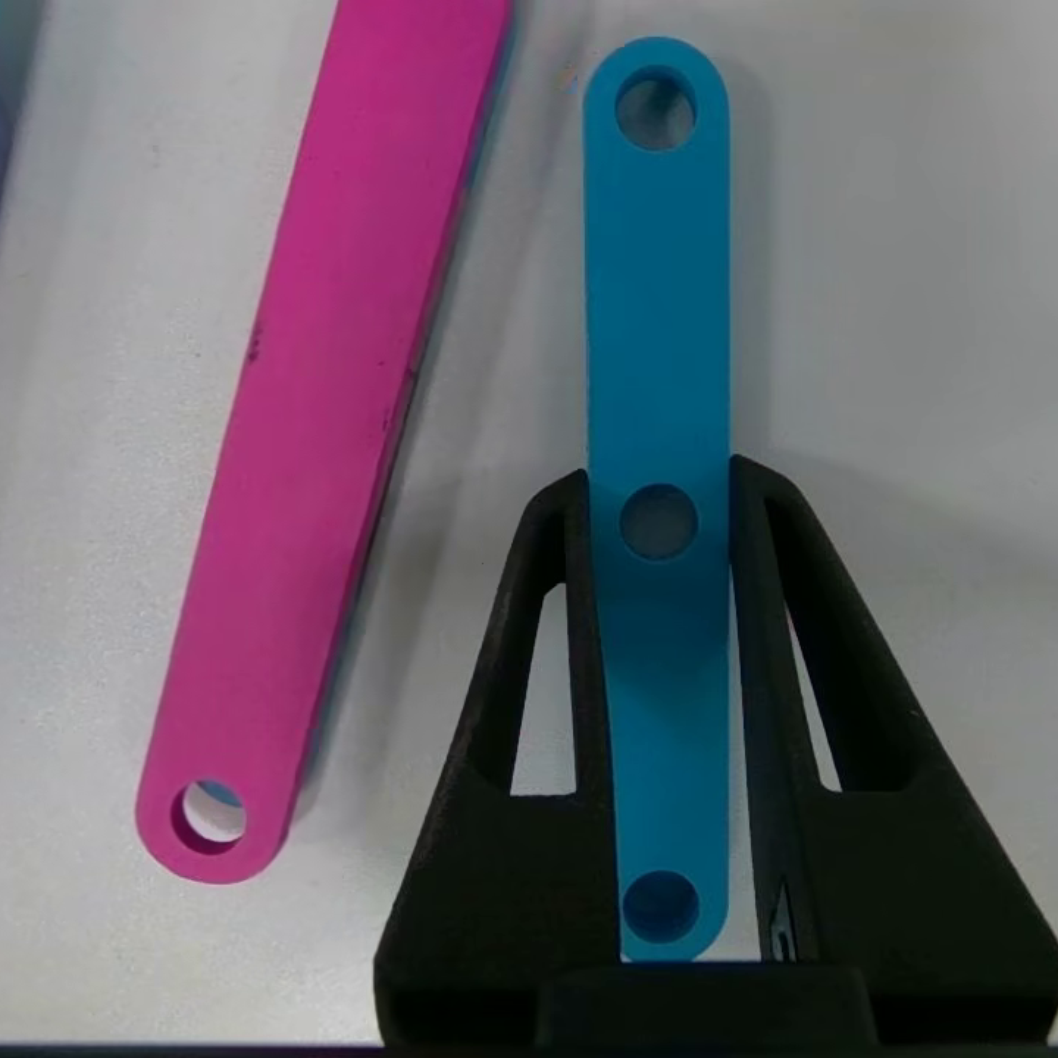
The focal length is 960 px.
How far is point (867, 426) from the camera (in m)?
0.13
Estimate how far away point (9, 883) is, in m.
0.13
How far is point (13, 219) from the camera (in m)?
0.12
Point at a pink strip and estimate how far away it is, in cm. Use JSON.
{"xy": [328, 426], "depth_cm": 11.6}
